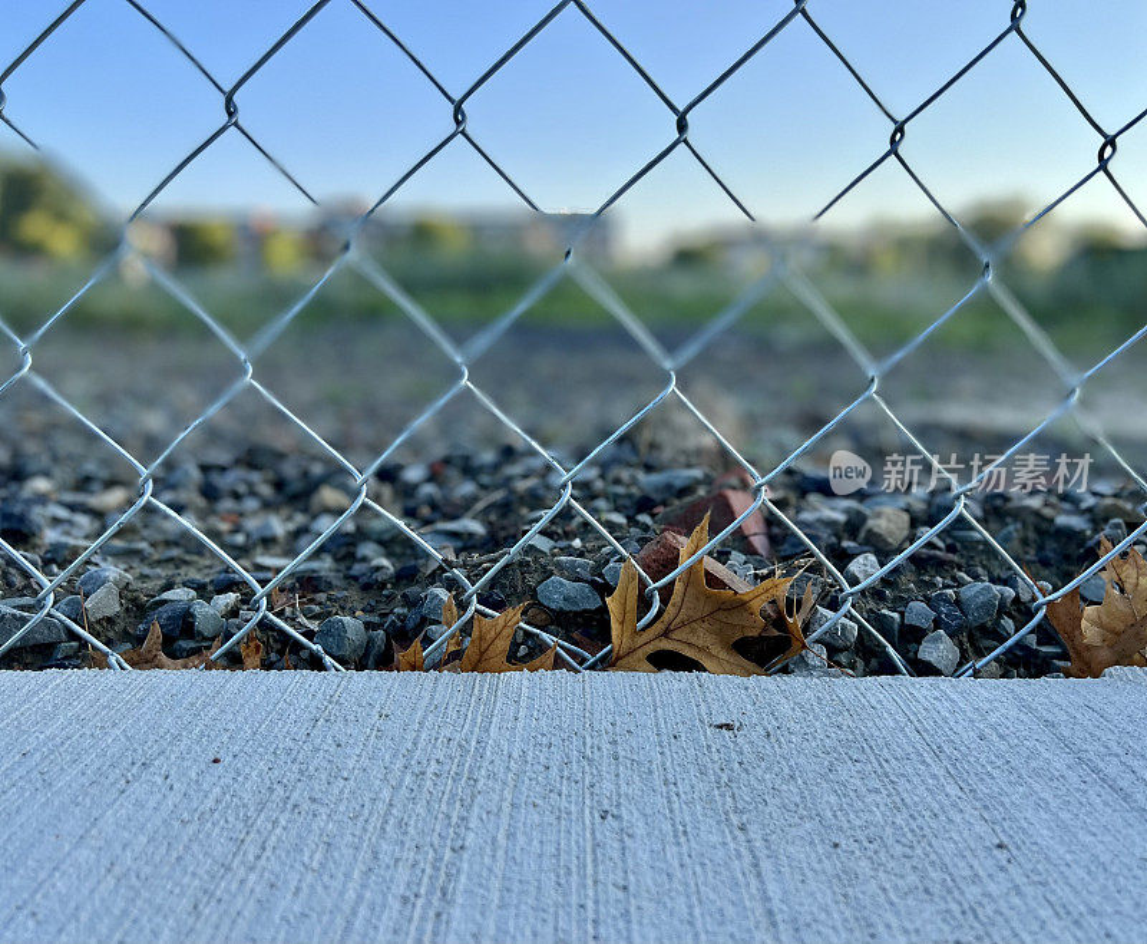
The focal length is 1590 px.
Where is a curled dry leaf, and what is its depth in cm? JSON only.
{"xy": [700, 619], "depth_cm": 74.2}
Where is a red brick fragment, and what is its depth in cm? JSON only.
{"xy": [671, 558], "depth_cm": 77.5}
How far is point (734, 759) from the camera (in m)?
0.644
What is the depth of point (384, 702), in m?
0.681
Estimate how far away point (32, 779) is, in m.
0.627
